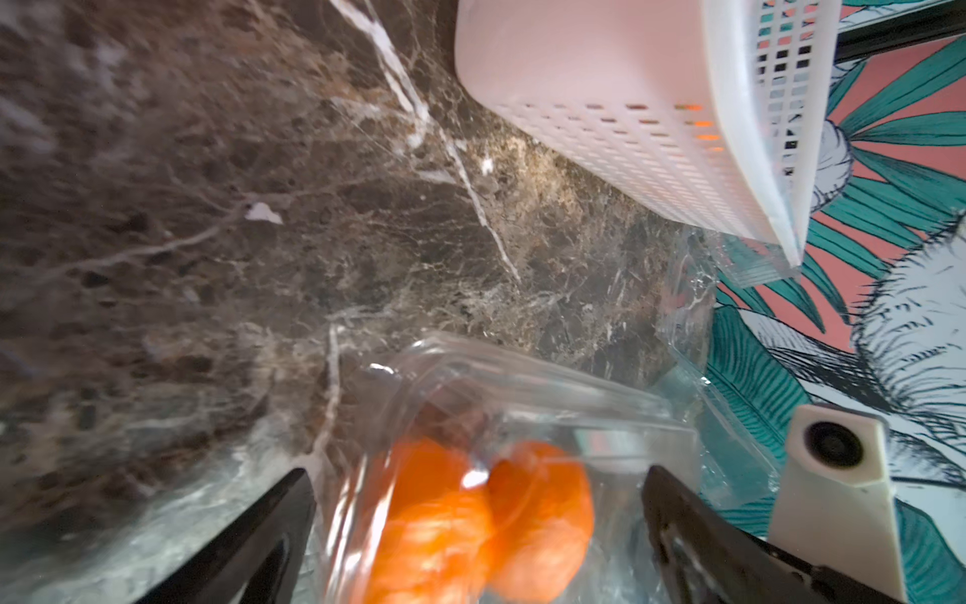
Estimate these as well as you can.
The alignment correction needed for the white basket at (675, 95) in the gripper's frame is 5.1 centimeters to the right and 9.1 centimeters up.
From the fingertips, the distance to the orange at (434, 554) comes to 3.6 centimeters.
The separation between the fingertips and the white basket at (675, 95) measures 11.0 centimeters.
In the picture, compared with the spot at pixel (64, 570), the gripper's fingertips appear higher.
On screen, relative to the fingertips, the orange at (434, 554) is lower.
